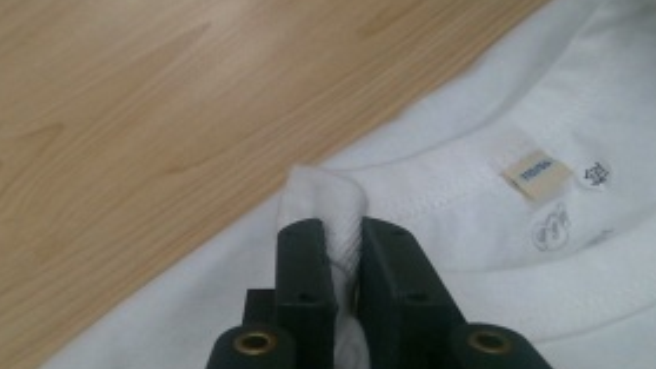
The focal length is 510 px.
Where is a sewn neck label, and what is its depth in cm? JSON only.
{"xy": [537, 175], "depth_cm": 13.2}
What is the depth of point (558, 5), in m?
0.178
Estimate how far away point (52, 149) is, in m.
0.186
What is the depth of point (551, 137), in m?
0.142
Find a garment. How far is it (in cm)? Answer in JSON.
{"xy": [624, 264], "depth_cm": 11.5}
